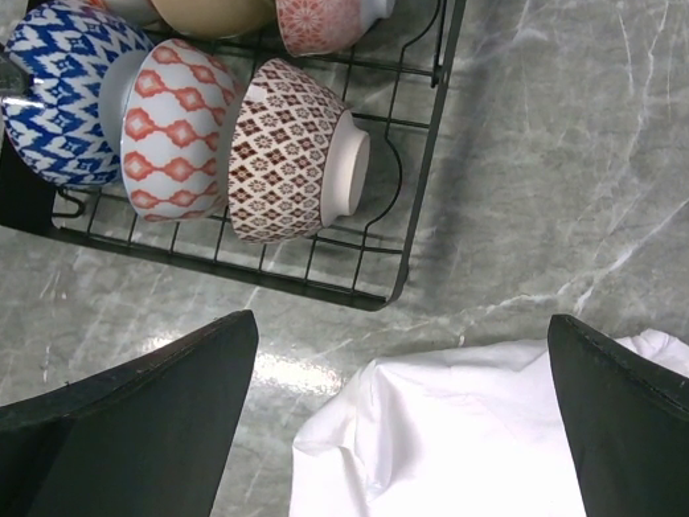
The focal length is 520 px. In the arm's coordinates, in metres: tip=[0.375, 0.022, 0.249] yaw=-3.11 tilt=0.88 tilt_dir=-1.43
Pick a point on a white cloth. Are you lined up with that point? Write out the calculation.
White cloth: pixel (435, 468)
Where the gripper would land if lowered vertically: (459, 285)
Offset right in the image ~ -0.017 m
Offset up in the image ~ -0.134 m
Image right, in the arm's axes = (cos(yaw), sin(yaw)) = (cos(-3.11), sin(-3.11)) = (-1.000, -0.032)
Image up, in the arm's axes = (-sin(yaw), cos(yaw)) = (0.032, -1.000)
Move = offset right * image right + offset up * image up = -0.017 * (-1.000, -0.032) + (-0.134) * (0.032, -1.000) = (0.013, 0.135) m
Target = tip + move = (0.375, 0.022) + (0.013, 0.135) = (0.388, 0.157) m
Distance to move = sqrt(0.013**2 + 0.135**2) = 0.136 m
Lined up (within 0.02 m)? 0.136 >= 0.02, so no
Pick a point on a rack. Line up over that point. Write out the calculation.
Rack: pixel (394, 74)
Where the gripper would land if lowered vertically: (459, 285)
Offset right in the image ~ -0.047 m
Offset up in the image ~ 0.157 m
Image right, in the arm's axes = (cos(yaw), sin(yaw)) = (cos(-3.11), sin(-3.11)) = (-1.000, -0.032)
Image up, in the arm's axes = (-sin(yaw), cos(yaw)) = (0.032, -1.000)
Move = offset right * image right + offset up * image up = -0.047 * (-1.000, -0.032) + 0.157 * (0.032, -1.000) = (0.052, -0.155) m
Target = tip + move = (0.375, 0.022) + (0.052, -0.155) = (0.427, -0.133) m
Distance to move = sqrt(0.052**2 + (-0.155)**2) = 0.163 m
Lined up before the move (within 0.02 m)? 0.163 >= 0.02, so no
